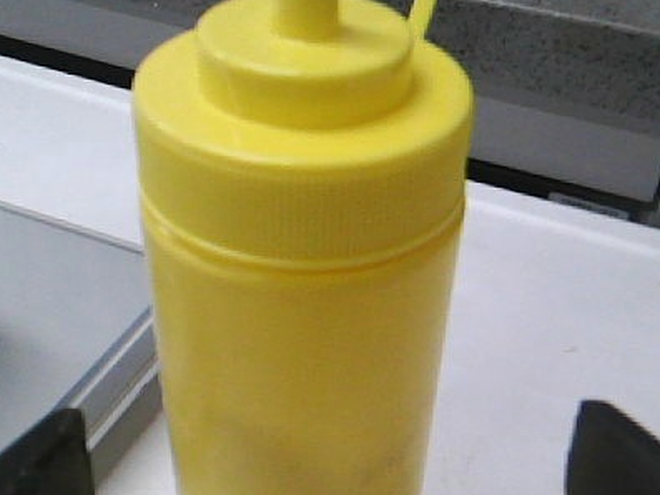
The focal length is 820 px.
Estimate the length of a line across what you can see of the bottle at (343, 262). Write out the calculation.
True size ≈ 5.5 cm
Endpoints: (150, 262), (453, 262)
Size in pixels = 453 - 150 = 303 px
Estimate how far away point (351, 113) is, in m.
0.130
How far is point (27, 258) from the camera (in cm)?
30.1
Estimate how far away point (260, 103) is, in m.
0.129
